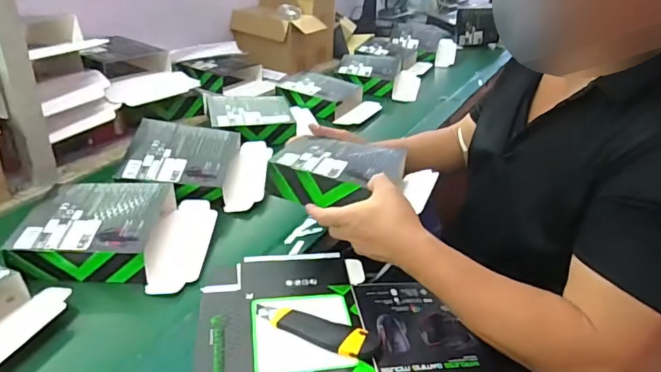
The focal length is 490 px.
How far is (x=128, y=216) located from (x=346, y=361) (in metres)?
0.394

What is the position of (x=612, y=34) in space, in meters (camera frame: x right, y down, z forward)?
(0.332, -0.178, 0.548)

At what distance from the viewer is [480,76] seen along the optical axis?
1.673 m

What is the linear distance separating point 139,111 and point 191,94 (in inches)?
5.23

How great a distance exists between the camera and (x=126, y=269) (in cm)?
71.0

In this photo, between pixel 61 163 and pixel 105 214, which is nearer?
pixel 105 214

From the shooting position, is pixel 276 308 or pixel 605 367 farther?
pixel 276 308

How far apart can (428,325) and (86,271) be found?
0.482 m

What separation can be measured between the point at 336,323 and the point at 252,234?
26.4cm

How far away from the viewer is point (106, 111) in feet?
3.334

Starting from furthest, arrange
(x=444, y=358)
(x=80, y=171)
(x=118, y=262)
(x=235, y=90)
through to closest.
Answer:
(x=235, y=90), (x=80, y=171), (x=118, y=262), (x=444, y=358)

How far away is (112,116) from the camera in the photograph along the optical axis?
1.026 metres

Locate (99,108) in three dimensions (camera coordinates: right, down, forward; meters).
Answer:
(-0.460, -0.157, 1.009)

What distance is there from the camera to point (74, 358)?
0.608 metres

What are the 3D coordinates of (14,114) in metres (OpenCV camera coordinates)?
(-0.528, -0.121, 0.854)

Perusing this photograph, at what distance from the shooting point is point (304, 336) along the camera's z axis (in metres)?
0.628

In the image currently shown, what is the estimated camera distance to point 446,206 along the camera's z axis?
1019mm

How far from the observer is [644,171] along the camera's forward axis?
535mm

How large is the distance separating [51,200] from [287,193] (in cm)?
36.6

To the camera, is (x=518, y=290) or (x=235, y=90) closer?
(x=518, y=290)

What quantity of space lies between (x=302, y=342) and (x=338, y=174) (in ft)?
0.783

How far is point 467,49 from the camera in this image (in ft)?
7.121

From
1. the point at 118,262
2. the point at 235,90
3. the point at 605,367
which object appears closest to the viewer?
the point at 605,367
